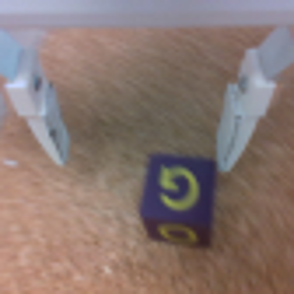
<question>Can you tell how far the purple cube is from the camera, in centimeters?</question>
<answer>17.2 cm.</answer>
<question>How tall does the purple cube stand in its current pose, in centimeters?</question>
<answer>3.7 cm.</answer>
